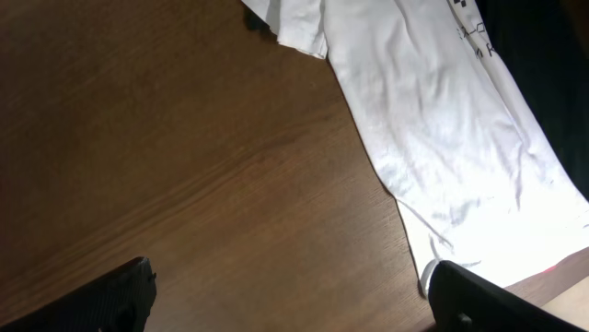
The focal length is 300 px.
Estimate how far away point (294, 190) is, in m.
0.366
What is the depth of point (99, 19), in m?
0.332
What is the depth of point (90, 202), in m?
0.348
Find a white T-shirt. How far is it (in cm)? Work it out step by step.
Pixel: (493, 207)
Endpoints: (368, 152), (504, 67)
Size in pixels = sqrt((504 - 368)**2 + (152 - 67)**2) = 160 px
Real size ~ 19.5 cm
Depth = focal length * real size / size in pixels = 300 * 19.5 / 160 = 36.6 cm
